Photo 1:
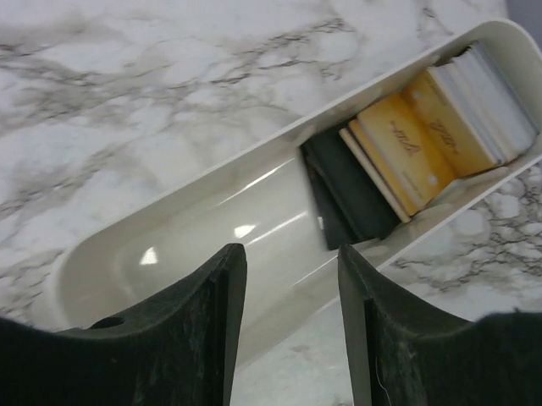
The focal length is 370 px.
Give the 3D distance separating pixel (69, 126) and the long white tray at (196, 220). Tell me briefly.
Around 112 mm, point to point.

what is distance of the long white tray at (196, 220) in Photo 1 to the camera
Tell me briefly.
That's 276 mm.

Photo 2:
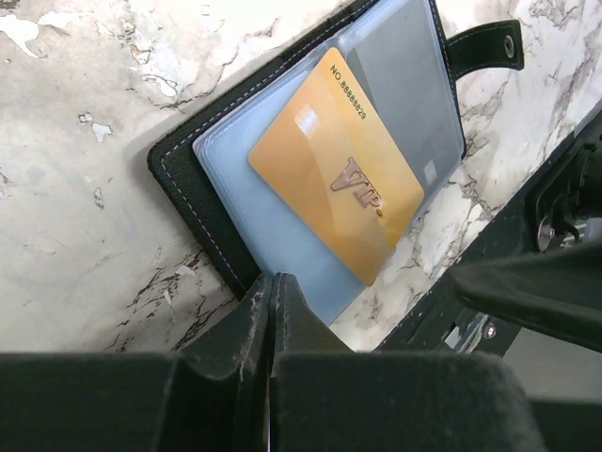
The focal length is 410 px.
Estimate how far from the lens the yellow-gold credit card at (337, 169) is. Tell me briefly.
That's 154 mm.

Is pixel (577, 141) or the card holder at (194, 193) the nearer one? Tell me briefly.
I'd say the card holder at (194, 193).

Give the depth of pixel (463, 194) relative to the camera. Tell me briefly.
I'd estimate 246 mm.

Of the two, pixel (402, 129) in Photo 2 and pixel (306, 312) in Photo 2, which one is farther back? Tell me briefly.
The farther one is pixel (402, 129) in Photo 2.

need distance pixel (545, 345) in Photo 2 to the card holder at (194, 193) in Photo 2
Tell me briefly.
Just about 398 mm.

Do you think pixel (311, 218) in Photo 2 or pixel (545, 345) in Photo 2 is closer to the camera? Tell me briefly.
Pretty sure it's pixel (311, 218) in Photo 2.

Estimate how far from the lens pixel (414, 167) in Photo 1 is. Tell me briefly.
It's about 275 mm away.

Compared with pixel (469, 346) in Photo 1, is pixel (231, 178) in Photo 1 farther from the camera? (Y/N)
Y

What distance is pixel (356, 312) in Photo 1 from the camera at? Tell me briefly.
100 mm.

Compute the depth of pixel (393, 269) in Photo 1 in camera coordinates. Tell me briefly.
I'd estimate 289 mm.

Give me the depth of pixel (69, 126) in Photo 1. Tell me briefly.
Looks like 274 mm.

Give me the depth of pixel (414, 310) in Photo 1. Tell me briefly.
76 mm or so.

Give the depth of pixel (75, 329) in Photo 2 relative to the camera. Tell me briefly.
About 112 mm from the camera.

